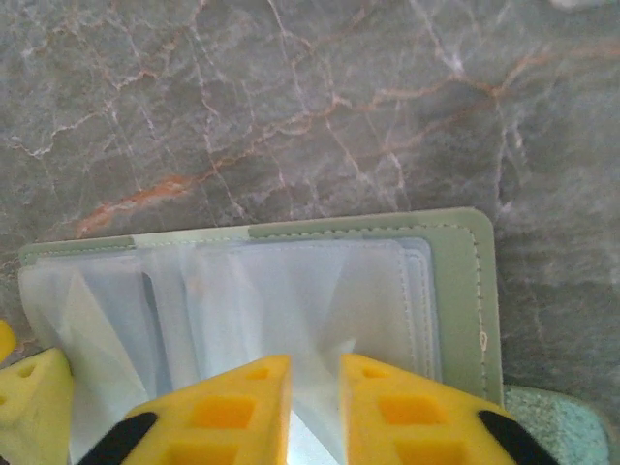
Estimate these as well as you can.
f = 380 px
> Find the depth of the spot at pixel [356, 215]. Use inches. Leave out the unit.
3.6
> Of the spot at pixel [480, 367] and the spot at pixel [61, 180], which one is farther from the camera?
spot at pixel [61, 180]
> What is the distance between the camera and the spot at pixel [551, 146] (inches)? Leave out the unit.
2.9
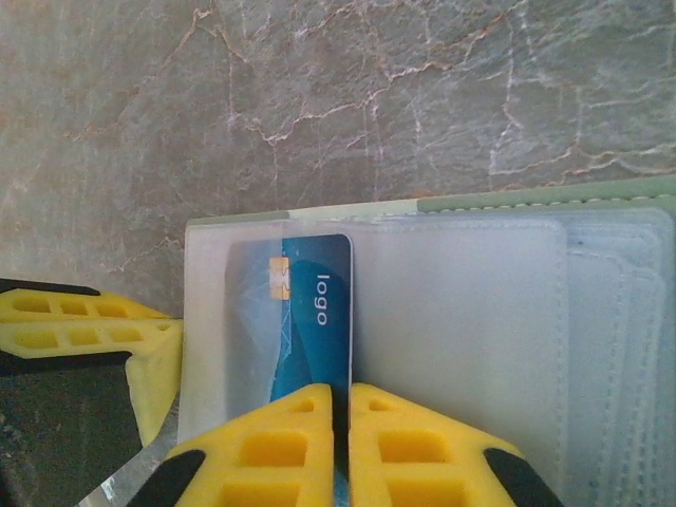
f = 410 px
> Find the depth of the spot at pixel [596, 336]. Use inches. Leave out the unit.
2.7
> What is the distance between the camera and the spot at pixel [493, 17] (inches)? Leave out the unit.
3.3
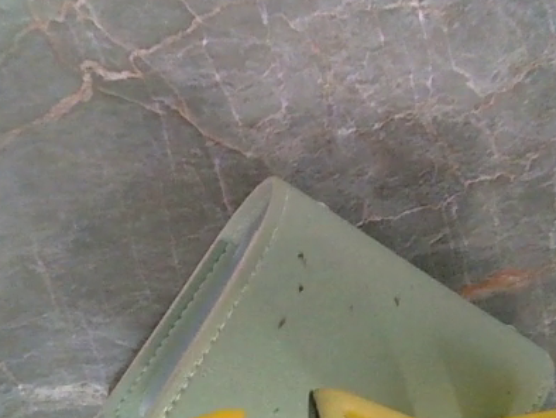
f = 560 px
> Find the depth of the spot at pixel [346, 398]. Use inches. Leave out the unit.
3.4
> What is the distance between the camera and the spot at pixel [539, 27] (inches)? Leave out the unit.
6.2
